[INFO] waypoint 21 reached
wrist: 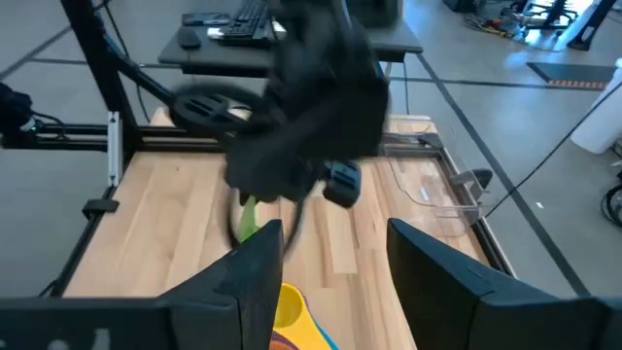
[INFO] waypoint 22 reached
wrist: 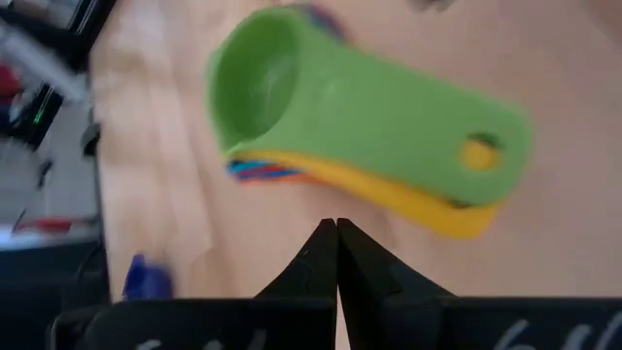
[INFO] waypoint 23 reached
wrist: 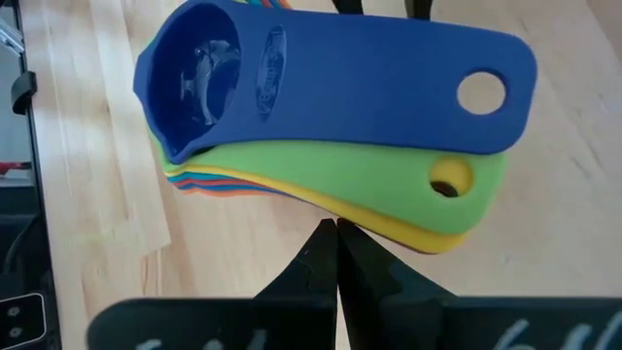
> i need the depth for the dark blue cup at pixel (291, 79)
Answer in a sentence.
The z-distance from the camera to the dark blue cup at pixel (291, 79) is 0.09 meters.
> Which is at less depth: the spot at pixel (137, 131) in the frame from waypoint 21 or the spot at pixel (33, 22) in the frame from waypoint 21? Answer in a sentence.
When the spot at pixel (137, 131) in the frame from waypoint 21 and the spot at pixel (33, 22) in the frame from waypoint 21 are compared by distance to the camera, the closer is the spot at pixel (137, 131) in the frame from waypoint 21.
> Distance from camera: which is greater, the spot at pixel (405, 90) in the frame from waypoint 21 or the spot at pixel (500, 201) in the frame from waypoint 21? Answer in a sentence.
Of the spot at pixel (405, 90) in the frame from waypoint 21 and the spot at pixel (500, 201) in the frame from waypoint 21, the more distant from the viewpoint is the spot at pixel (405, 90) in the frame from waypoint 21.
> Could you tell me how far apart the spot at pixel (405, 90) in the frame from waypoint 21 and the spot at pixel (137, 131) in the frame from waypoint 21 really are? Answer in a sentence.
The distance separating the spot at pixel (405, 90) in the frame from waypoint 21 and the spot at pixel (137, 131) in the frame from waypoint 21 is roughly 2.47 meters.
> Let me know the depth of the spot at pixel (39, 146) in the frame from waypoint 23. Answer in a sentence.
From where the picture was taken, the spot at pixel (39, 146) in the frame from waypoint 23 is about 0.35 meters away.
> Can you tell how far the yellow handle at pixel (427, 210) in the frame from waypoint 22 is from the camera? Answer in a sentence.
Judging by eye, the yellow handle at pixel (427, 210) in the frame from waypoint 22 is 0.10 meters from the camera.
